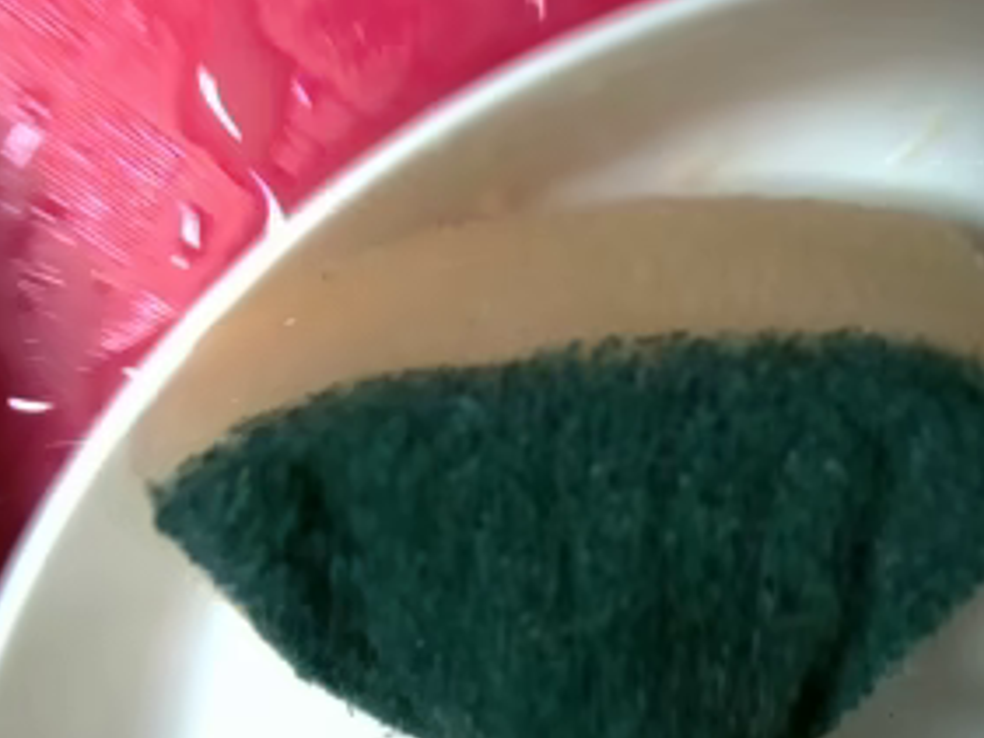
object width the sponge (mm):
47
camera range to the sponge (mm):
73
